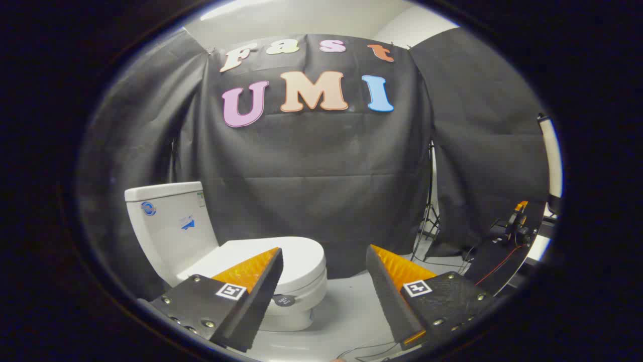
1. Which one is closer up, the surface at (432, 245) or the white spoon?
No white spoon in view, so I can't say.
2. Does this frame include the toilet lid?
Yes
